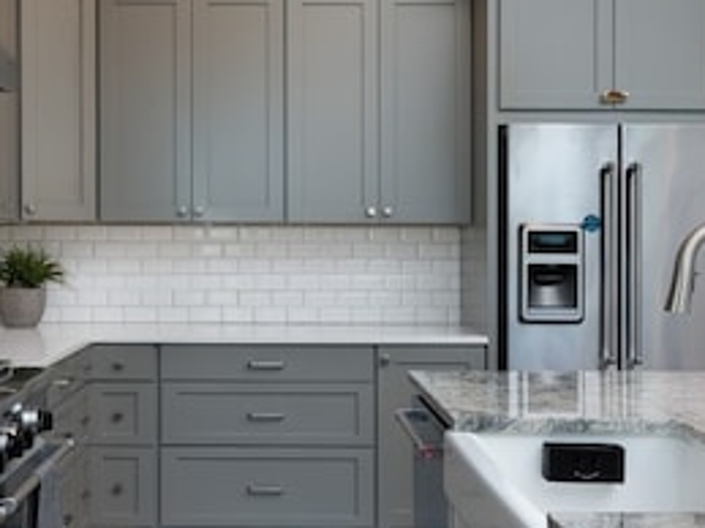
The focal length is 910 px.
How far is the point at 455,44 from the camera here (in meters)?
4.23

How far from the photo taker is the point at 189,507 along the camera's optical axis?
12.7 ft

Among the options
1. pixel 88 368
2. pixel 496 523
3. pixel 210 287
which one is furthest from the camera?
pixel 210 287

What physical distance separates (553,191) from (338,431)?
1366 mm

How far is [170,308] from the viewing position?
14.6ft

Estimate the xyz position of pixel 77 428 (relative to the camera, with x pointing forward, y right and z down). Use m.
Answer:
(3.60, -1.11, 0.66)

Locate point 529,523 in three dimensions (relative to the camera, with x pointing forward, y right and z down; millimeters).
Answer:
(1386, 254, 380)

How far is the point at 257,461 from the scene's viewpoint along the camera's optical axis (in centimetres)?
391

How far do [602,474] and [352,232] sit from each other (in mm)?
2694

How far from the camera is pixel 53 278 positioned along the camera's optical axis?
4206 mm

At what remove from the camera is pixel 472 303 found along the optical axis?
4.23m

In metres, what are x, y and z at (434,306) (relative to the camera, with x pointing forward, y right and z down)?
(4.57, 0.39, 0.20)

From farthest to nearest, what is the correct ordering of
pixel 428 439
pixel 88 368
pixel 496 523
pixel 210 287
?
pixel 210 287
pixel 88 368
pixel 428 439
pixel 496 523

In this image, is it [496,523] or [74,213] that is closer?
[496,523]

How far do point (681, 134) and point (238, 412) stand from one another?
87.0 inches

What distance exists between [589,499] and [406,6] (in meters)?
2.80

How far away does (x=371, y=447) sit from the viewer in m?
3.95

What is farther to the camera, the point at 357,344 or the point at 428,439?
the point at 357,344

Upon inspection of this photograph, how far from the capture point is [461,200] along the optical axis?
4251mm

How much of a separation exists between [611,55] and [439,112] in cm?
77

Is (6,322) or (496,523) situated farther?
(6,322)

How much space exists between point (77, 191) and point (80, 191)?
15 mm

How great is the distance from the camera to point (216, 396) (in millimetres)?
3883
